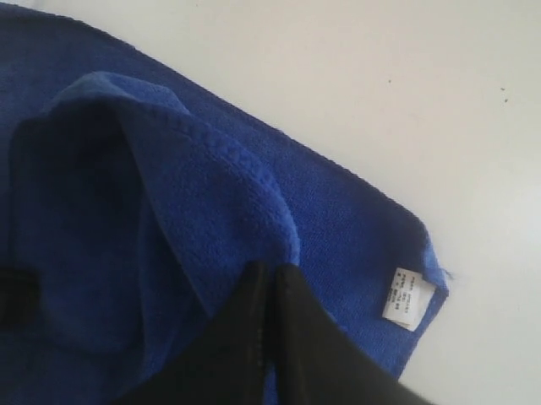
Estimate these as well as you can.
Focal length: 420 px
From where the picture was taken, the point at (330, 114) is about 22.9cm away.
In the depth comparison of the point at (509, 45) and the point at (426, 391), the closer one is the point at (426, 391).
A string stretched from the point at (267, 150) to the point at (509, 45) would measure 14.9cm.
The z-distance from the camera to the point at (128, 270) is 18.7cm.
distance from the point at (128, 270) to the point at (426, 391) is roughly 14.9cm
